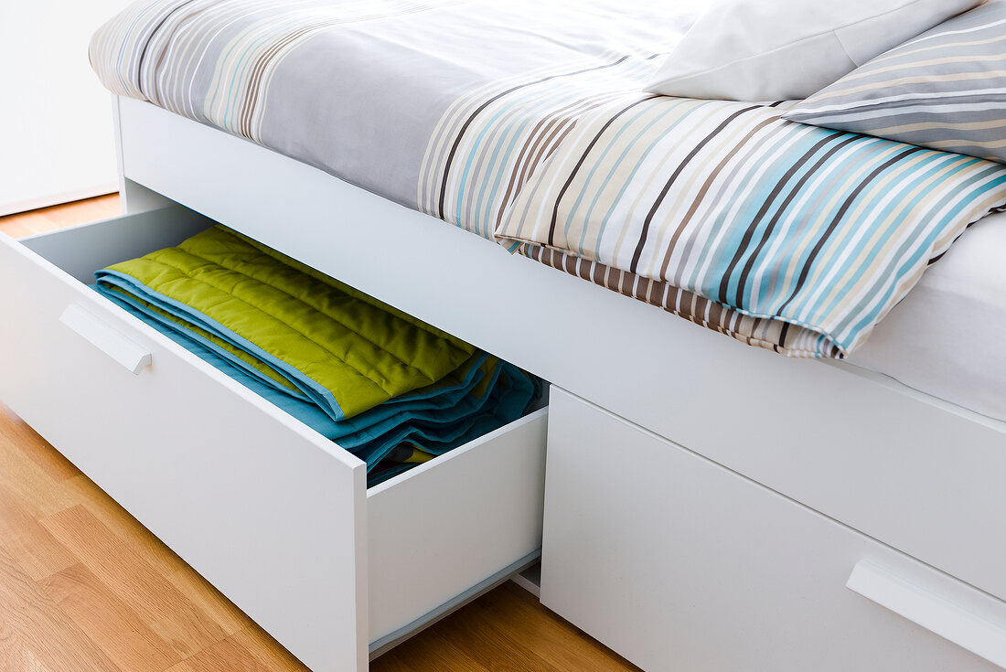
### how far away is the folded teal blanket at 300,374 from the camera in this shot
2.37 m or so.

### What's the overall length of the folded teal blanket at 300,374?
Estimated 0.74 m.

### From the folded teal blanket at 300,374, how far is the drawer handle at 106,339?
It comes to 0.33 m.

